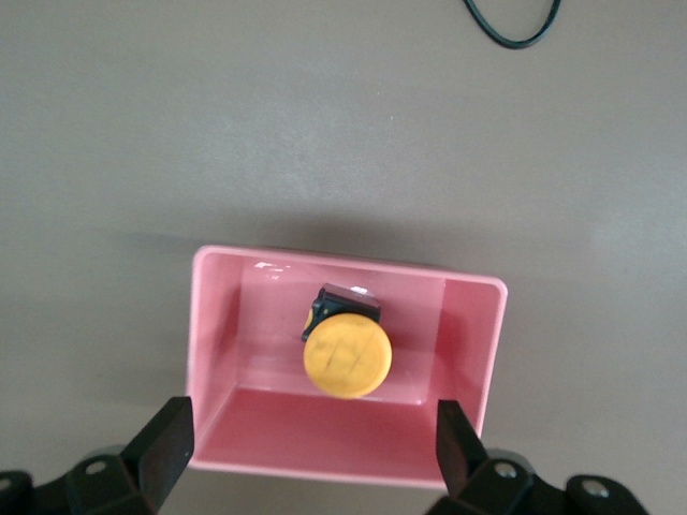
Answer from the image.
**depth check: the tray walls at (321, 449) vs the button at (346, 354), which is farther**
That's the tray walls.

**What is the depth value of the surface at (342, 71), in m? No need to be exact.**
0.24 m.

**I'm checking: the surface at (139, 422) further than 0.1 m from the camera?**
Yes.

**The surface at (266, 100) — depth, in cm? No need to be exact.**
Depth: 24 cm.

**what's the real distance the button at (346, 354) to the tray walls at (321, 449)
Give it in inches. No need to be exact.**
Close to 3 in.

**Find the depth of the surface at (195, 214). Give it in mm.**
249 mm, roughly.

